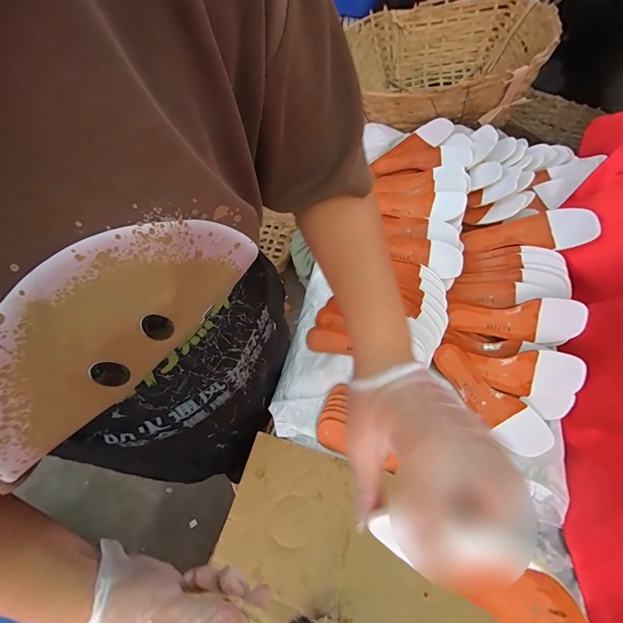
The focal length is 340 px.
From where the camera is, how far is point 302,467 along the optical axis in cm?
58.8

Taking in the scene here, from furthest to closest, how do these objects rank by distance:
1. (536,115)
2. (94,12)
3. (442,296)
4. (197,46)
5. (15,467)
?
1. (536,115)
2. (442,296)
3. (15,467)
4. (197,46)
5. (94,12)

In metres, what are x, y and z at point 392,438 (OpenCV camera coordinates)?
(0.054, 0.085, 0.228)

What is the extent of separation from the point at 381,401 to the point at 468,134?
0.88 m

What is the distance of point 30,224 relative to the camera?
16.5 cm

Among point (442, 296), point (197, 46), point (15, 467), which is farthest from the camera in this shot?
point (442, 296)

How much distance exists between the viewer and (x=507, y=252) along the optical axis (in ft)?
2.34

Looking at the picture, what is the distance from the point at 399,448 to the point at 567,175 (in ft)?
2.74

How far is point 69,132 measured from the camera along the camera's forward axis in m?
0.16

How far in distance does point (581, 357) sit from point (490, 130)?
599mm

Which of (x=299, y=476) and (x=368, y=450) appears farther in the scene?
(x=299, y=476)

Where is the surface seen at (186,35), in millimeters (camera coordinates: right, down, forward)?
(-63, -139, 172)

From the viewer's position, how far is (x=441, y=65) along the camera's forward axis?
1210 mm

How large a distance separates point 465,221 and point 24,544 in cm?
90.1

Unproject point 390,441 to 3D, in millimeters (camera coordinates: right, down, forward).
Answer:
(53, 87, 228)

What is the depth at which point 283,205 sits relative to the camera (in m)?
0.37

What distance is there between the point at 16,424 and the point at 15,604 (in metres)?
0.18

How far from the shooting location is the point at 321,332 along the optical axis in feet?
2.31

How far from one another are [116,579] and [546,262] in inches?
30.90

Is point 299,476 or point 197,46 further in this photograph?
point 299,476

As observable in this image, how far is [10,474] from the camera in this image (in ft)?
0.65

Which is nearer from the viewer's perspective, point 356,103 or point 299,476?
point 356,103

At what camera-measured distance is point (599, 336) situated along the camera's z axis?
0.56 m
